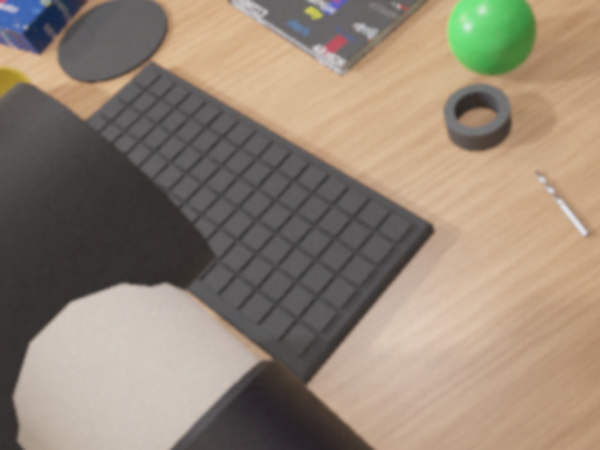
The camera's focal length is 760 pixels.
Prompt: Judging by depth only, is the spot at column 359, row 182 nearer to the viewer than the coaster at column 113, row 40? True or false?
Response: True.

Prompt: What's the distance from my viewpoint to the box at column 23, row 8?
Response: 71.8 cm.

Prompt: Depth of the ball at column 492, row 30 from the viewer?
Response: 50.8 cm.

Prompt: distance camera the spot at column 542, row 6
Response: 58.1 cm.

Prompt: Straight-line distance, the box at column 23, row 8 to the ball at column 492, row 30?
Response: 43.6 cm.

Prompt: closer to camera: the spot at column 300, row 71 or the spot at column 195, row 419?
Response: The spot at column 195, row 419.

